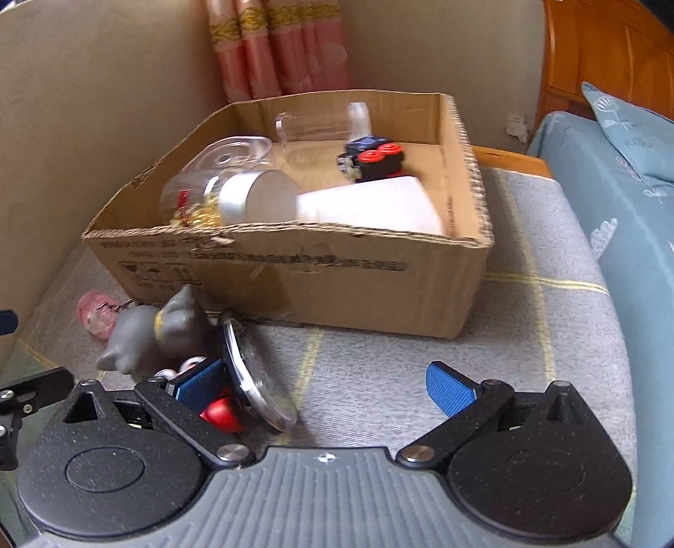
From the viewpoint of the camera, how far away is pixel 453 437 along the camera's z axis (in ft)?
0.203

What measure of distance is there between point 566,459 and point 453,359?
0.416 ft

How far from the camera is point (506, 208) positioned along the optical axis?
0.247 metres

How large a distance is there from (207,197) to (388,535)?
0.165m

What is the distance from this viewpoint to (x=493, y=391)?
0.081 metres

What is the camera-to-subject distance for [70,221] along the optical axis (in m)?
0.300

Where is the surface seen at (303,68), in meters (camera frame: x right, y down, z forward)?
(-0.055, -0.503, 0.586)

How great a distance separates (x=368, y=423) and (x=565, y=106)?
1183 mm

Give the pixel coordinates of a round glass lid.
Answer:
[253,371]

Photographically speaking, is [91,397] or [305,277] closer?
[91,397]

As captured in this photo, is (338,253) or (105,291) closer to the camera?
(338,253)

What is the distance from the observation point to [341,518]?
41 mm

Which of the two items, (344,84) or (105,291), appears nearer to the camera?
(105,291)

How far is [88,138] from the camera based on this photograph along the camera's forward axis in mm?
298

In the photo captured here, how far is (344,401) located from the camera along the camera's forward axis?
0.162 metres

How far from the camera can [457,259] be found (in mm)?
123

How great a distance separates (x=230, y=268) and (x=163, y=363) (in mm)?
71

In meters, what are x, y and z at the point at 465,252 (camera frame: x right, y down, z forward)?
(0.056, -0.015, 0.119)
